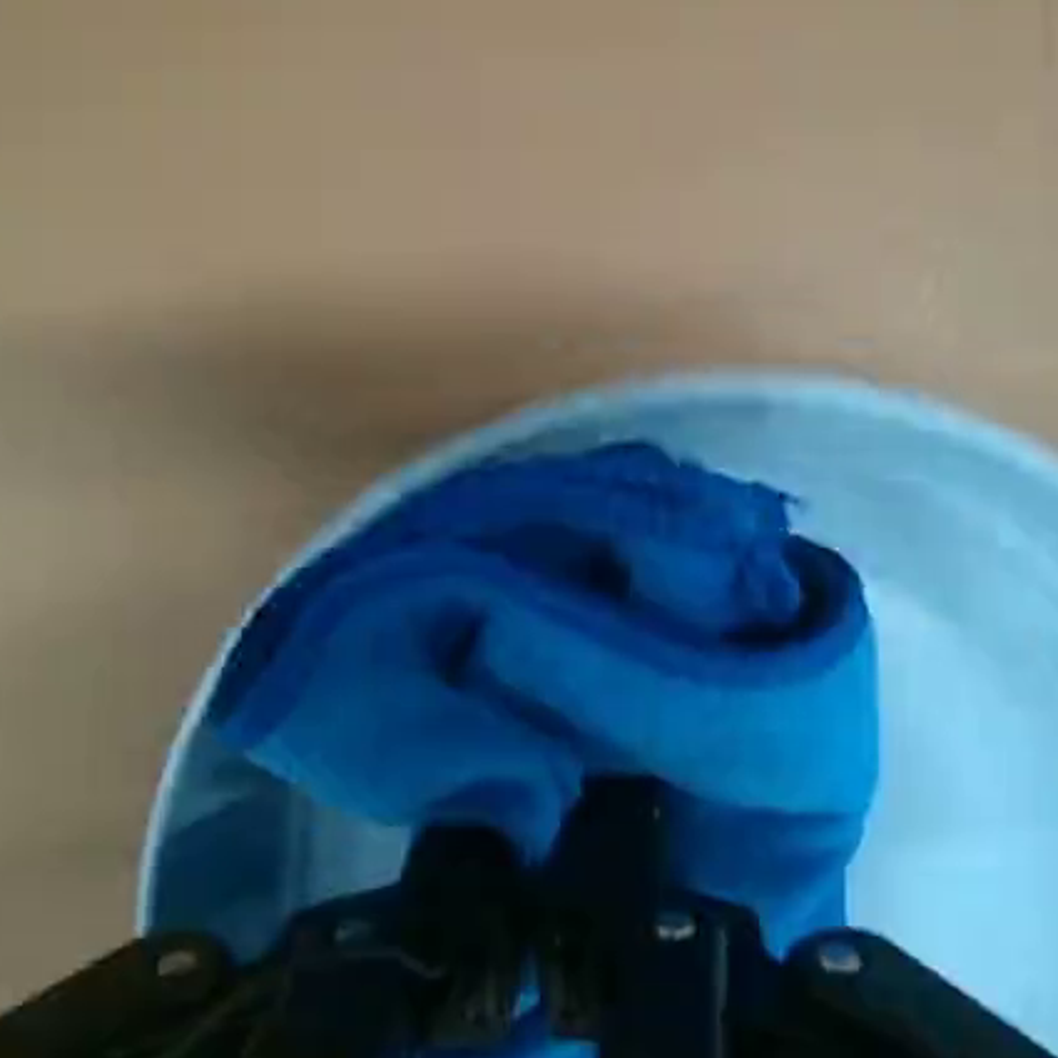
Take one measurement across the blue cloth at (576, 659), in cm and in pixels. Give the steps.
Real span ~ 6.3 cm
Endpoints: (517, 843), (647, 445)
Span in the image = sqrt((647 - 517)**2 + (843 - 445)**2) = 419 px
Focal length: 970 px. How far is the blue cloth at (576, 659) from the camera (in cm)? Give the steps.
Distance from the camera = focal length * real span / span in the image = 970 * 6.3 / 419 = 14.6 cm
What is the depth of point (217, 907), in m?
0.167
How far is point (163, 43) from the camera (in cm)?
16.5
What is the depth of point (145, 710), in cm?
18.2
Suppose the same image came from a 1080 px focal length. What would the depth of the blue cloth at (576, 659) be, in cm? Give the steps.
Distance from the camera = focal length * real span / span in the image = 1080 * 6.3 / 419 = 16.2 cm
